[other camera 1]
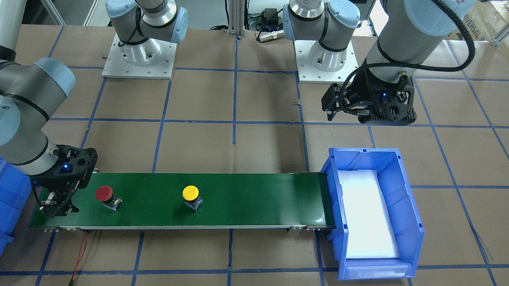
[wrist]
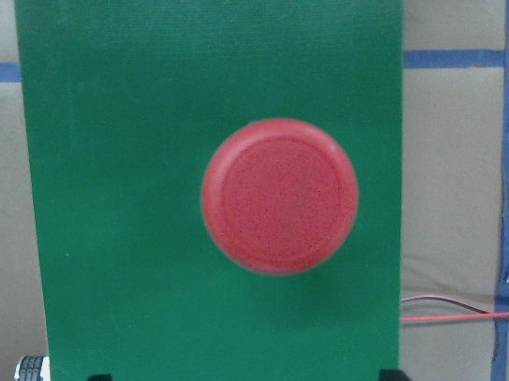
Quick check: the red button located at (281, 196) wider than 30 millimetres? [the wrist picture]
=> Yes.
